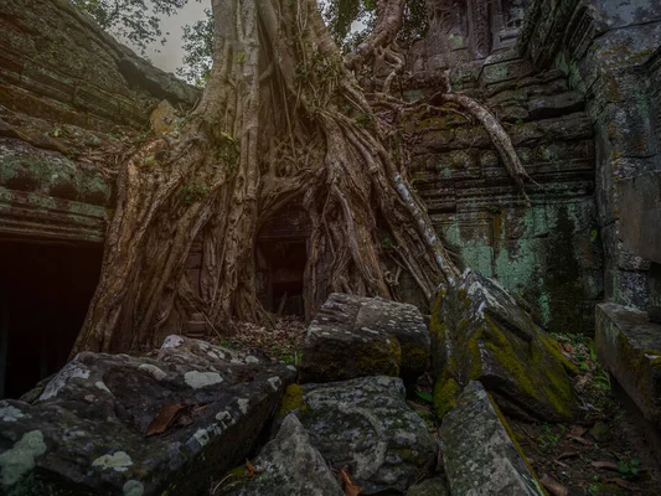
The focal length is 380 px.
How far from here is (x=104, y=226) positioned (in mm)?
2765

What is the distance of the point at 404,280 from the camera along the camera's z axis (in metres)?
3.50

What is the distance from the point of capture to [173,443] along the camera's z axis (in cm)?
103

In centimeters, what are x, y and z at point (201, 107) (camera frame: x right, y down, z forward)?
(-130, -141, 380)

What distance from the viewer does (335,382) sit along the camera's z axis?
178 cm

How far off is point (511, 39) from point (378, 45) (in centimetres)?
422

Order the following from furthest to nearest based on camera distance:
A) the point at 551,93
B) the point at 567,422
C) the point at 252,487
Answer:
1. the point at 551,93
2. the point at 567,422
3. the point at 252,487

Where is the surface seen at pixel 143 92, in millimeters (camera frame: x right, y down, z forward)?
(-2227, -1851, 4496)

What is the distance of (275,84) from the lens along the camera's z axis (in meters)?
4.68

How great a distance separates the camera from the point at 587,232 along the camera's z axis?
3383 mm

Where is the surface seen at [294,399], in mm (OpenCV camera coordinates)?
(-157, 665, 1657)

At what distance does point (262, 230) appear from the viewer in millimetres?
4011

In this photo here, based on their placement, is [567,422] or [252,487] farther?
[567,422]

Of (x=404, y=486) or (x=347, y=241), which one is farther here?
(x=347, y=241)

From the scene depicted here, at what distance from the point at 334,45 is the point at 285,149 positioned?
1.48m

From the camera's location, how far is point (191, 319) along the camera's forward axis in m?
3.07

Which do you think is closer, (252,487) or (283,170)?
(252,487)

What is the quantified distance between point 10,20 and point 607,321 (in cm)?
459

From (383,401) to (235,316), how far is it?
6.93ft

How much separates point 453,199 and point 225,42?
315 cm

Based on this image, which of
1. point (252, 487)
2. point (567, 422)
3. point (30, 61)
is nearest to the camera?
point (252, 487)

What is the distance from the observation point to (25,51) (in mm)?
3134

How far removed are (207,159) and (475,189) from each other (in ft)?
8.43
